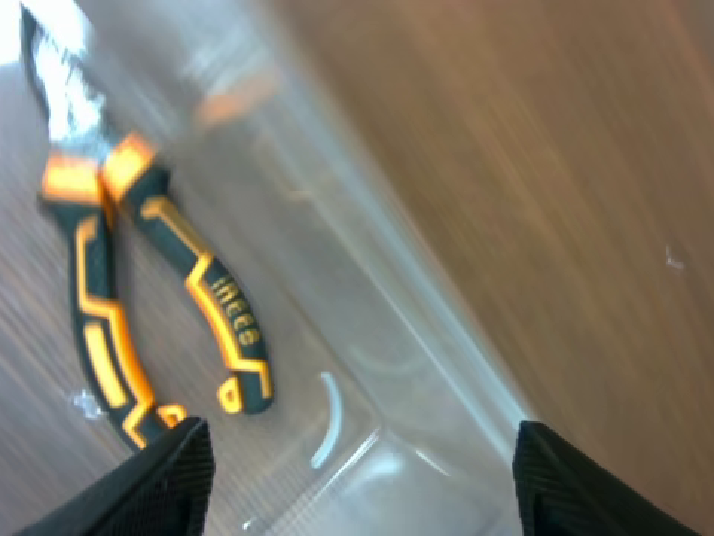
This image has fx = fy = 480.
Comparing how far the container wall located at (384, 298) and the pliers located at (104, 347) are from the camera, the farther is the container wall.
Between point (137, 486) and point (433, 93), the object deeper in the scene is point (433, 93).
Weighing point (348, 326) against point (512, 238) for camera distance, the nearer is point (348, 326).
